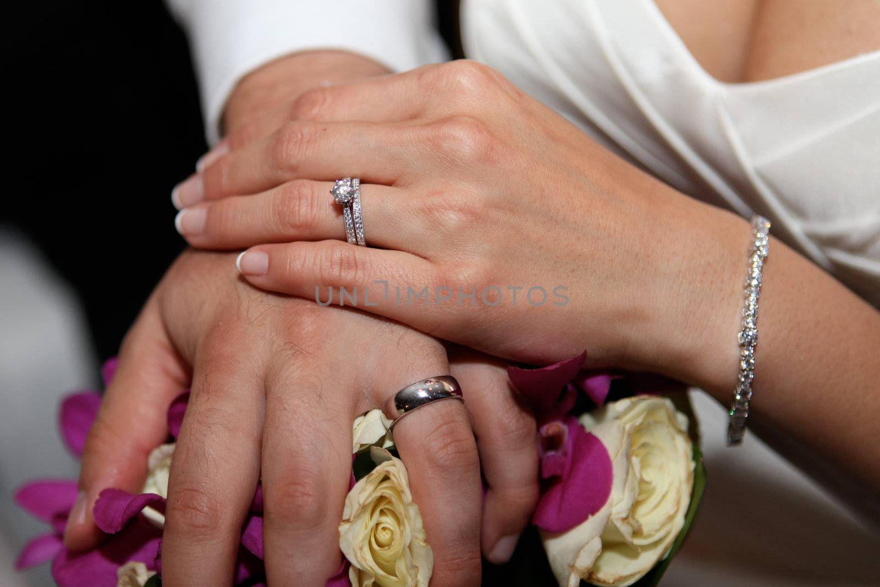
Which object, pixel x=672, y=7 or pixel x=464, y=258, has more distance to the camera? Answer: Pixel x=672, y=7 is further away.
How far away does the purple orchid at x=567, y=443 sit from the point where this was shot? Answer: Depth: 222 mm.
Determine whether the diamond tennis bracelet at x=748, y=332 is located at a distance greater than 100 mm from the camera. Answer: yes
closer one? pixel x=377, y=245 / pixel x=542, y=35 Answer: Pixel x=377, y=245 is in front.
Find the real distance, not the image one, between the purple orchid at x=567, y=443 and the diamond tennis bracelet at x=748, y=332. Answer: 61 mm or so.
